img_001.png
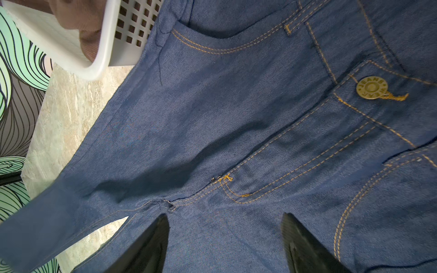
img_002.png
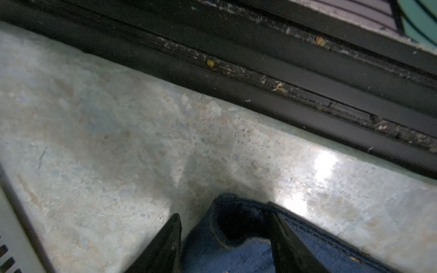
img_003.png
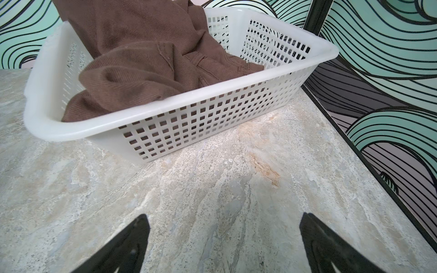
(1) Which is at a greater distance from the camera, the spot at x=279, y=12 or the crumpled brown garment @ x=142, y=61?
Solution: The spot at x=279, y=12.
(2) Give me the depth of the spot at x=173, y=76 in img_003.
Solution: ~17.6 cm.
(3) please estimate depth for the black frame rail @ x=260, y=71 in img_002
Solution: ~8.5 cm.
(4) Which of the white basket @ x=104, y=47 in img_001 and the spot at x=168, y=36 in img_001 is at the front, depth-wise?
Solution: The white basket @ x=104, y=47 in img_001.
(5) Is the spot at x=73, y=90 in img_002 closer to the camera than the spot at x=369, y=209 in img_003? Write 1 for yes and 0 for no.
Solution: 1
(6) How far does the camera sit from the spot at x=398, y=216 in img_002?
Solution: ~9.2 cm.
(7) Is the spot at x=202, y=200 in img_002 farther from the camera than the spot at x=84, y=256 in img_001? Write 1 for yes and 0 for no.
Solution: 0
